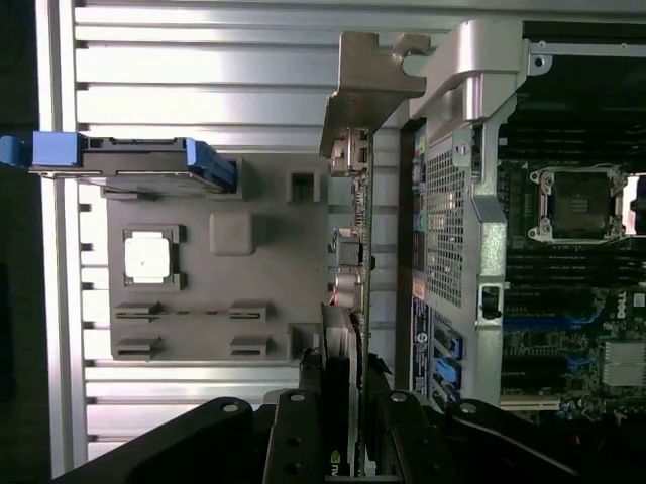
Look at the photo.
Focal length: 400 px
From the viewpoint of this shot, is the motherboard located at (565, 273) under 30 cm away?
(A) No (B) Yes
A
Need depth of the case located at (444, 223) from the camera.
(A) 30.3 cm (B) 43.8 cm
A
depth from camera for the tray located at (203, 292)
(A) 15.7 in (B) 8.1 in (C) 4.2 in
A
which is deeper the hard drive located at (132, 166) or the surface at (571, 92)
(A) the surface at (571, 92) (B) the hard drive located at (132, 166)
A
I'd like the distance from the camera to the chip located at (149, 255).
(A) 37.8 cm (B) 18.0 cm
A
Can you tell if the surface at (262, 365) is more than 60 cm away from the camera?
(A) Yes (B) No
B
